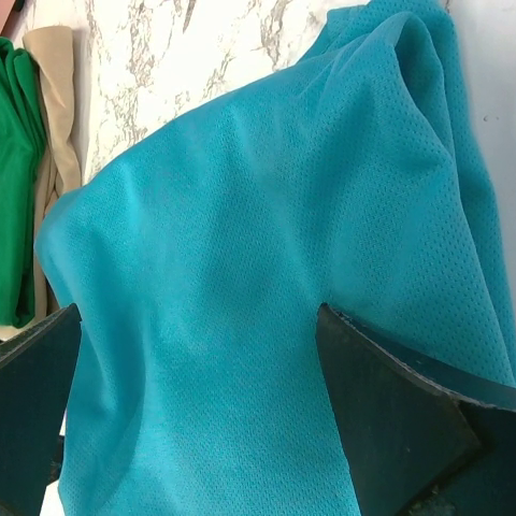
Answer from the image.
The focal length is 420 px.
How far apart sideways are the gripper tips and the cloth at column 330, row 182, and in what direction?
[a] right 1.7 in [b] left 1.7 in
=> [a]
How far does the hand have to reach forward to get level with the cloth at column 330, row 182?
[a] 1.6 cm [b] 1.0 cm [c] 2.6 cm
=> [c]
